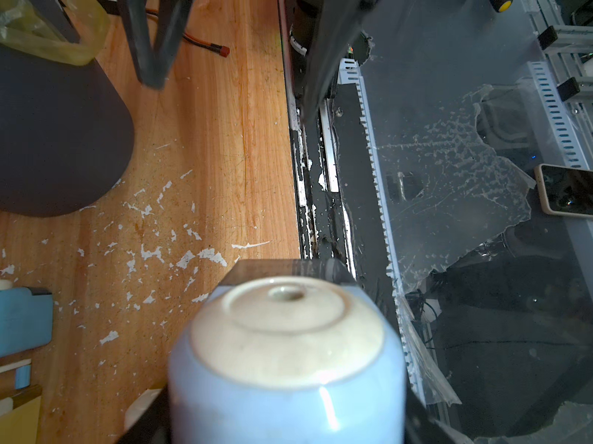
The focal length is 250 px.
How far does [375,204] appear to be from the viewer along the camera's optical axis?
36.2cm

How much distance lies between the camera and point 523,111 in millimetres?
443

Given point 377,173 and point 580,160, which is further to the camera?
point 580,160

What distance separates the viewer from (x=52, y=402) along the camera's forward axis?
10.12 inches

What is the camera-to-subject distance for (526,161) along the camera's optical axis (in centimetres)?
41.9

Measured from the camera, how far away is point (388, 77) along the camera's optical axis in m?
0.418

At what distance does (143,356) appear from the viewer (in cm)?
27.9

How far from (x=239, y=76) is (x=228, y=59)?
0.112 feet

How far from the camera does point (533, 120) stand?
0.442m

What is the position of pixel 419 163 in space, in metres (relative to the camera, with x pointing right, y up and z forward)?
(0.188, 0.085, 0.389)

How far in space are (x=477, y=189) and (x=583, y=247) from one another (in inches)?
7.14

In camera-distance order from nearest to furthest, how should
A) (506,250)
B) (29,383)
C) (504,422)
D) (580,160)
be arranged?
(29,383), (504,422), (506,250), (580,160)

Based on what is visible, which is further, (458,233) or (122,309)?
(458,233)

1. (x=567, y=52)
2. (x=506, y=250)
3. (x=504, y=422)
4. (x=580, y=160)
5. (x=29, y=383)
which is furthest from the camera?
(x=567, y=52)

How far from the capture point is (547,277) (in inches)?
14.86

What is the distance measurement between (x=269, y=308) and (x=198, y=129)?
34.5cm

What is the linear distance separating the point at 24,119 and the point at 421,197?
1.428ft

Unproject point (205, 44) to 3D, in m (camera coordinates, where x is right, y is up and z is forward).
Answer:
(-0.143, 0.262, 0.378)

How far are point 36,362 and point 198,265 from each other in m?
0.188

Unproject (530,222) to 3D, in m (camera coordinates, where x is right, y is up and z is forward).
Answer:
(0.356, -0.001, 0.394)

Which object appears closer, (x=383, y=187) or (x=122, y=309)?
(x=122, y=309)

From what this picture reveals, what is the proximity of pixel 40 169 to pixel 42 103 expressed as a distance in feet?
0.192

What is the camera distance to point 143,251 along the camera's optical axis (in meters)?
0.303
